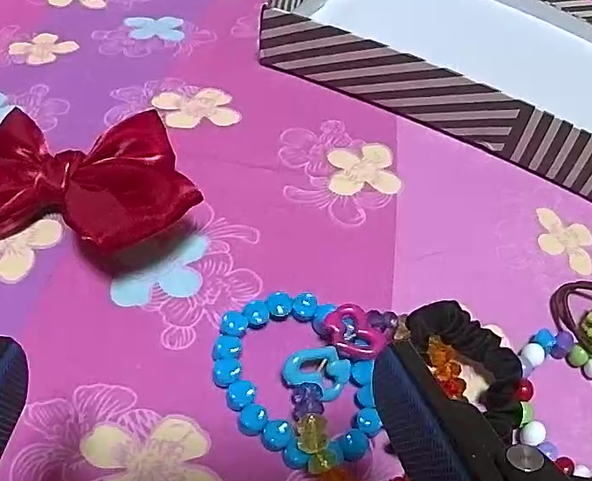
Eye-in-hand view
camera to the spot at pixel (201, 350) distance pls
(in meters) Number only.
0.179

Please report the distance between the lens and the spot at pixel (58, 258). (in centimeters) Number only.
19.4

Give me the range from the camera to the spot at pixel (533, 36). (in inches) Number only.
14.8

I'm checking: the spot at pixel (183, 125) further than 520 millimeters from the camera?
no

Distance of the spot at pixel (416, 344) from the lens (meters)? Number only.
0.169

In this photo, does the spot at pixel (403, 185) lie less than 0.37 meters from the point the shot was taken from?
yes

